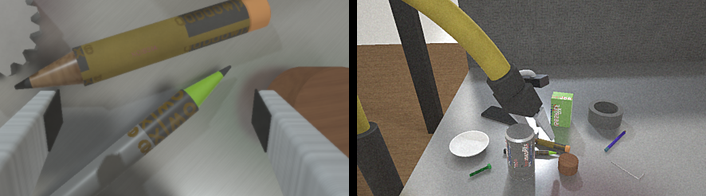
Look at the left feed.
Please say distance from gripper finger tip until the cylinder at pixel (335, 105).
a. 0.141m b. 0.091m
b
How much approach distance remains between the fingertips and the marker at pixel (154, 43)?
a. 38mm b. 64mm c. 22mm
a
